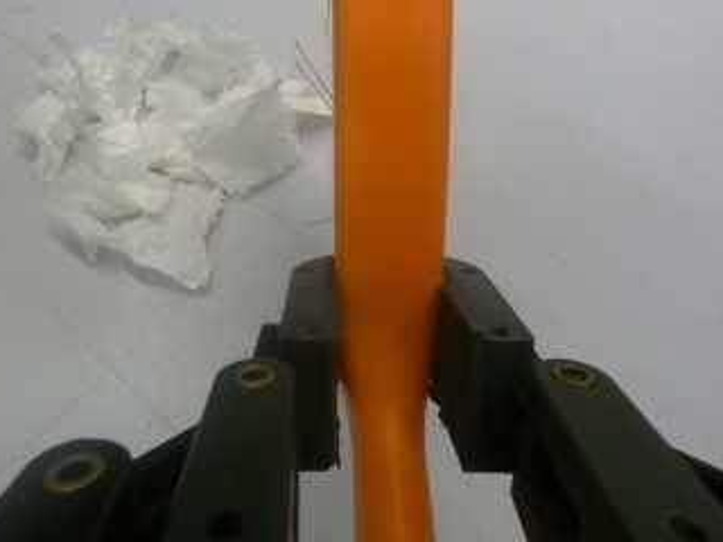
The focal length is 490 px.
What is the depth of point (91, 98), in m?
0.268
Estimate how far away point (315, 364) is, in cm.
7.7
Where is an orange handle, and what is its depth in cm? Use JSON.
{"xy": [392, 32], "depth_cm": 8.4}
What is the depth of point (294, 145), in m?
0.240
